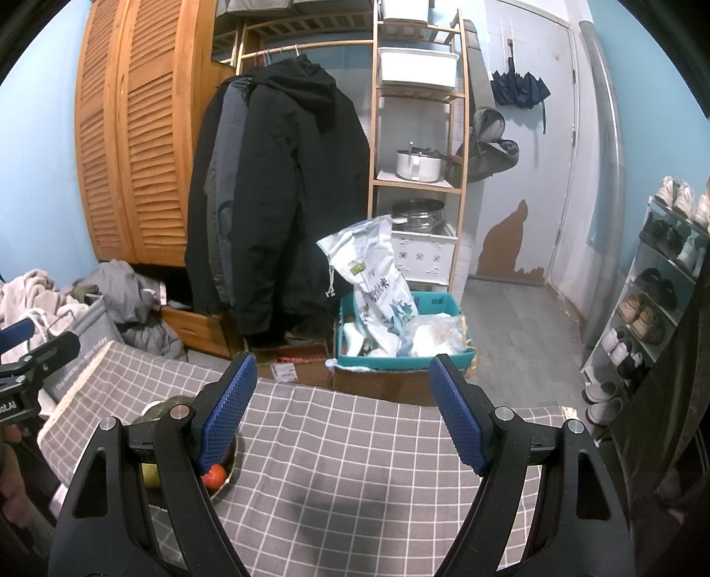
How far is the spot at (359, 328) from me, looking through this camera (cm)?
73.0 cm

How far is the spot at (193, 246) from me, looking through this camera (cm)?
70.9 cm

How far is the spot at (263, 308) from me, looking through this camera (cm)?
73.0 cm

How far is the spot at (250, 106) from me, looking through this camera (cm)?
55.6 cm

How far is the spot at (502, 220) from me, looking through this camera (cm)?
148.5 cm

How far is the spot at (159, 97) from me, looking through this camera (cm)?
54.6 cm

